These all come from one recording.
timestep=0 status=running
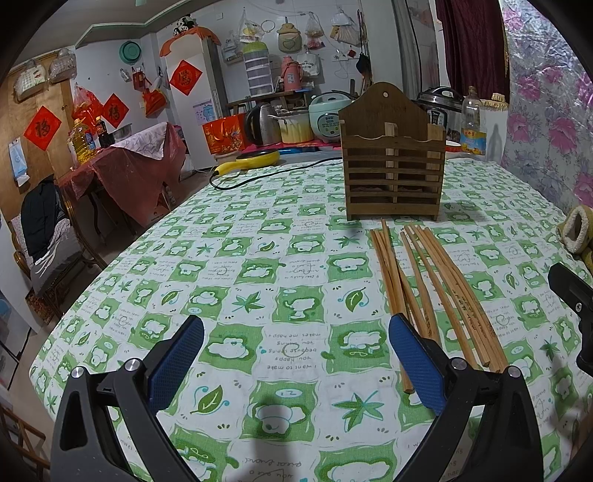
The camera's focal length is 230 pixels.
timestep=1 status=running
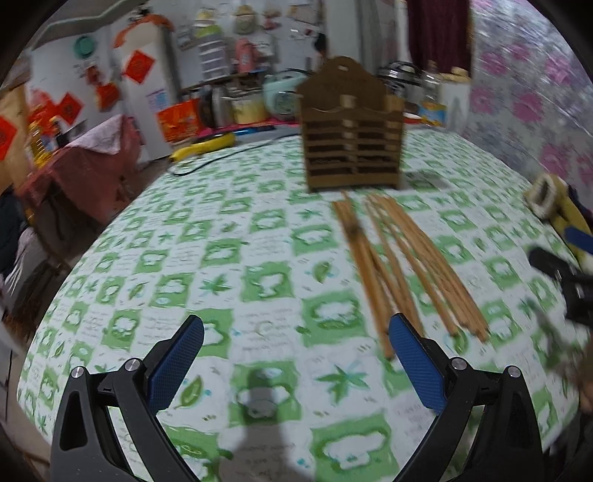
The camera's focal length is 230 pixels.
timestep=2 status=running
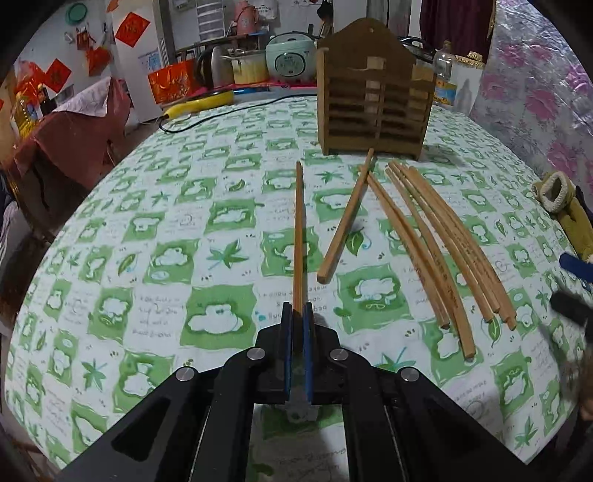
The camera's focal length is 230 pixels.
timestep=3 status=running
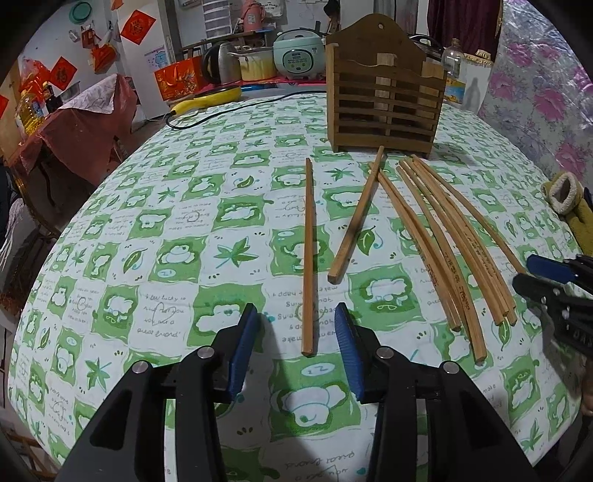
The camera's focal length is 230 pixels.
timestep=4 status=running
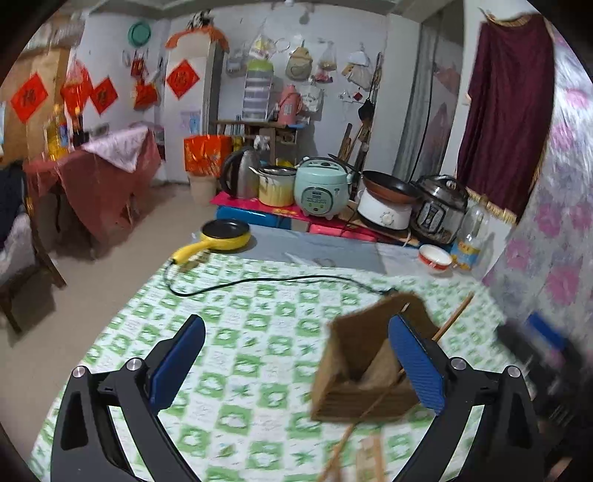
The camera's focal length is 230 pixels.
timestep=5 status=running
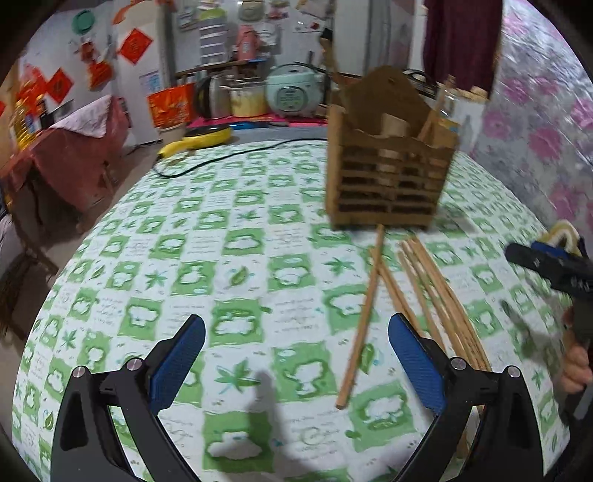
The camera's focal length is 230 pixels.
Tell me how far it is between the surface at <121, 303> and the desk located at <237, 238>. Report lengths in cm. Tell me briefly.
Looks like 14.6 cm.
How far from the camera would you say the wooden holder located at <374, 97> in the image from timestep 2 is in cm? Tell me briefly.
Depth: 21.0 cm.
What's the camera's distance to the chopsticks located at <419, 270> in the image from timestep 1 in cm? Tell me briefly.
The camera is 18.0 cm from the chopsticks located at <419, 270> in the image from timestep 1.
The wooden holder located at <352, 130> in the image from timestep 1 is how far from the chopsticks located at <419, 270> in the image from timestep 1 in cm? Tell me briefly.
Best guess: 19.0 cm.
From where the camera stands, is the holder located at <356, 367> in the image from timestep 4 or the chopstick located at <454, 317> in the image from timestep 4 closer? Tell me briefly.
The chopstick is in front.
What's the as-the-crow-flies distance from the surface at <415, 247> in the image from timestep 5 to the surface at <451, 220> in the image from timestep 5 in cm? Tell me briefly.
Somewhere around 12.0 cm.
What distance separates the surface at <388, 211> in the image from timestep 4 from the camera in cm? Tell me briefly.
Estimated at 78.6 cm.
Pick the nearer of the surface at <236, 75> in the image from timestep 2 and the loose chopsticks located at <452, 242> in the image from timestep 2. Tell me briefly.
The loose chopsticks located at <452, 242> in the image from timestep 2 is closer.
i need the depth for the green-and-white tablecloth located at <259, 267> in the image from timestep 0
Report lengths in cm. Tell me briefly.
Close to 24.2 cm.
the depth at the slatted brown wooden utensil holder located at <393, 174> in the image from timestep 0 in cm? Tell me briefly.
The depth is 27.0 cm.
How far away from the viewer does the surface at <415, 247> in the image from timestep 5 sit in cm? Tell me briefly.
Estimated at 23.8 cm.
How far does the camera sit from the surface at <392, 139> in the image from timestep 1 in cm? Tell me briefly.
Its depth is about 26.2 cm.
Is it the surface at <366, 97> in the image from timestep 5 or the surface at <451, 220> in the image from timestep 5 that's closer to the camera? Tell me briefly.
The surface at <366, 97> in the image from timestep 5 is nearer.
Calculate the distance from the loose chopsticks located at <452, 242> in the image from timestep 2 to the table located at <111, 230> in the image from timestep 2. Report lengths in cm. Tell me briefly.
The distance is about 32.9 cm.
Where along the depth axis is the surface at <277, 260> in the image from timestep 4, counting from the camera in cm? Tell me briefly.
The camera is 61.4 cm from the surface at <277, 260> in the image from timestep 4.
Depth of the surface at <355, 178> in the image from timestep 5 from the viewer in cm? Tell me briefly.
The surface at <355, 178> in the image from timestep 5 sits about 22.3 cm away.
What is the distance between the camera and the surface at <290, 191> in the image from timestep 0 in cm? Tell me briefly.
The surface at <290, 191> in the image from timestep 0 sits about 42.8 cm away.
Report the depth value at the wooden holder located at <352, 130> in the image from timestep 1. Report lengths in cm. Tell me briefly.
Maybe 25.5 cm.
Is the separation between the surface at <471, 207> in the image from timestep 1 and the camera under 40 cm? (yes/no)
yes
